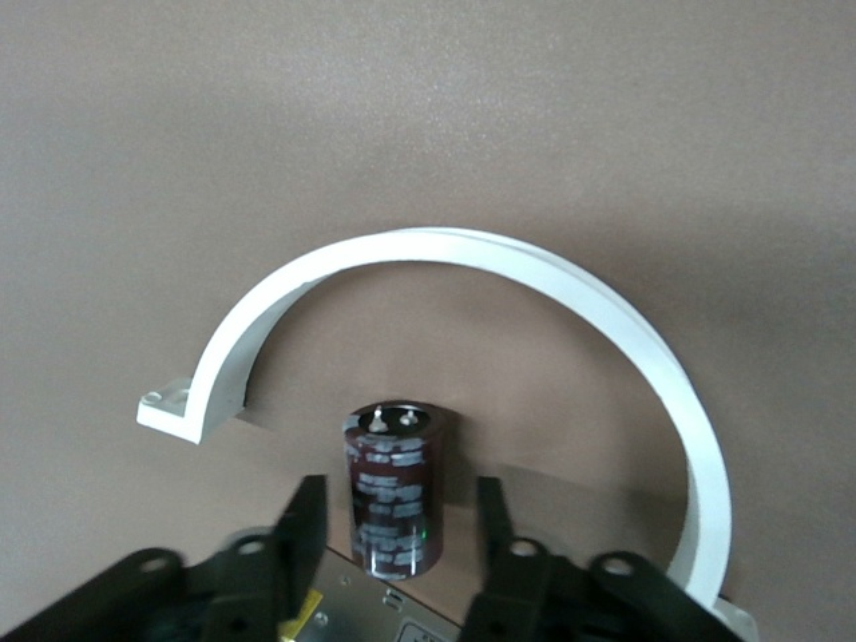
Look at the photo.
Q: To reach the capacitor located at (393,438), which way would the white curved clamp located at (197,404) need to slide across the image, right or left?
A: right
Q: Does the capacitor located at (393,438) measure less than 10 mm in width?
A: no
